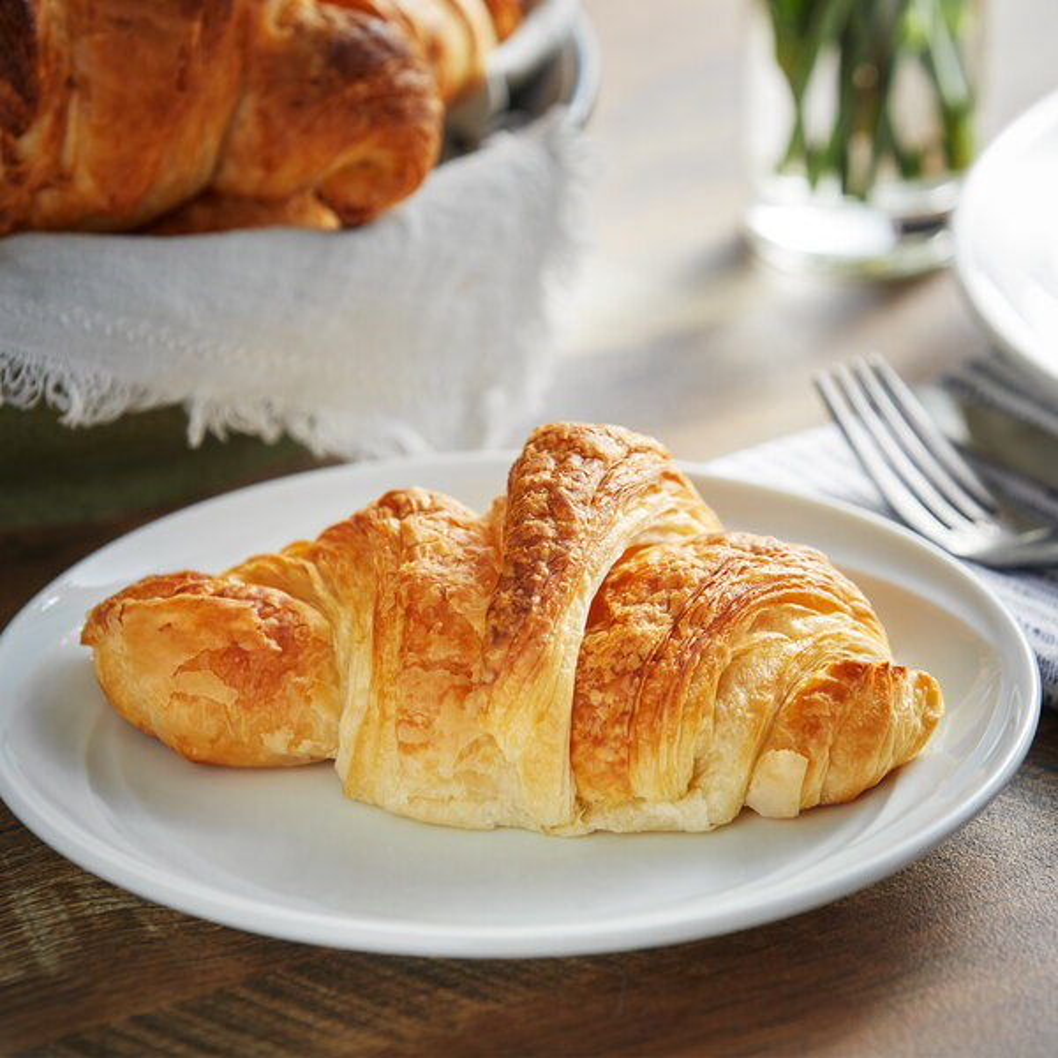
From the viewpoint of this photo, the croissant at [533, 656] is 0.397 m away.
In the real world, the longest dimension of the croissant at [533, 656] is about 0.150 m.
